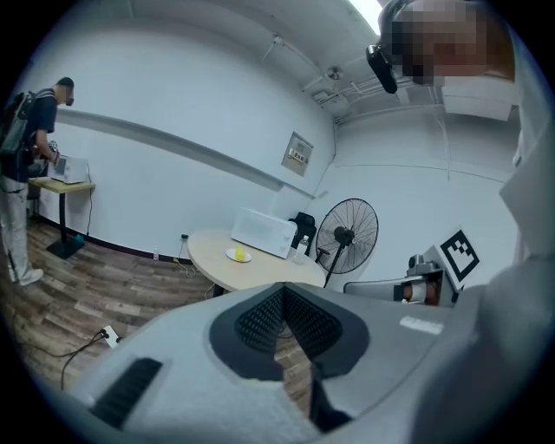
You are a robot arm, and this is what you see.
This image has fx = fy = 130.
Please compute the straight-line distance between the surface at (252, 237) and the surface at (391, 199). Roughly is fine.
1.7 m.
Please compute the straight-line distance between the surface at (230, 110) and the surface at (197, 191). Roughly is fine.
1.0 m.
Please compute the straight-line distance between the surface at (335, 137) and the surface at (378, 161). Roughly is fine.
1.0 m.
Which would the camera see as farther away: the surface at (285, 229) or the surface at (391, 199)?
The surface at (391, 199).
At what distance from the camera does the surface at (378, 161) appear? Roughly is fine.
1.5 m.
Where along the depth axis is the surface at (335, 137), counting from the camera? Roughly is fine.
2.1 m.
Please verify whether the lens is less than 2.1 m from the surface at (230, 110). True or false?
True.
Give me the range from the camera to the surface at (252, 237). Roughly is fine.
1.0 m.
